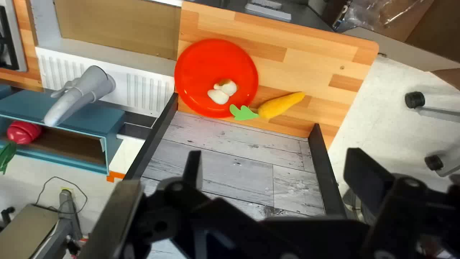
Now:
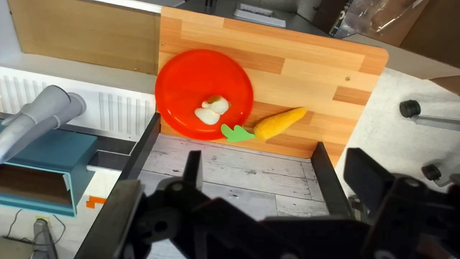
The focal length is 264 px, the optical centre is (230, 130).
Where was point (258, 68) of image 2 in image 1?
[264, 56]
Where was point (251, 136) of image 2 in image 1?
[255, 116]
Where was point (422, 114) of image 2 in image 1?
[426, 106]
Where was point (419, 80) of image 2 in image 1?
[423, 72]
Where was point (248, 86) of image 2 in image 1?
[254, 72]
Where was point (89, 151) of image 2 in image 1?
[119, 122]
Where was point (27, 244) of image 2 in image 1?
[53, 212]
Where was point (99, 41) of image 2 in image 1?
[127, 28]
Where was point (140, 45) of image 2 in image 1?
[162, 33]
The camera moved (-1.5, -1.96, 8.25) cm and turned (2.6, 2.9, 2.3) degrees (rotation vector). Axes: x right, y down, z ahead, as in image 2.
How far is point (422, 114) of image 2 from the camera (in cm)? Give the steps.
Same point in image 1: (426, 106)
Lens distortion: small
Without the rotation = (426, 106) rotated by (-2.6, -2.9, -2.3) degrees = (405, 111)
Parallax in x = 405 − 422 = -17 px
Pixels from centre = 405 − 230 = 175 px
Depth = (focal length × move right − pixels from centre × move ahead) ÷ parallax = (264 × (-1.5) − 175 × 8.25) ÷ (-17) = (-396 − 1443.75) ÷ (-17) = -1839.75 ÷ (-17) = 108.2 cm
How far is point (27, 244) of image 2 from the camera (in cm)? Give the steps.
Same point in image 1: (53, 212)
Lens distortion: small
Without the rotation = (53, 212) rotated by (-2.6, -2.9, -2.3) degrees = (34, 236)
Parallax in y = 236 − 244 = -8 px, too small to triangulate
Estimated depth ≈ 180.2 cm
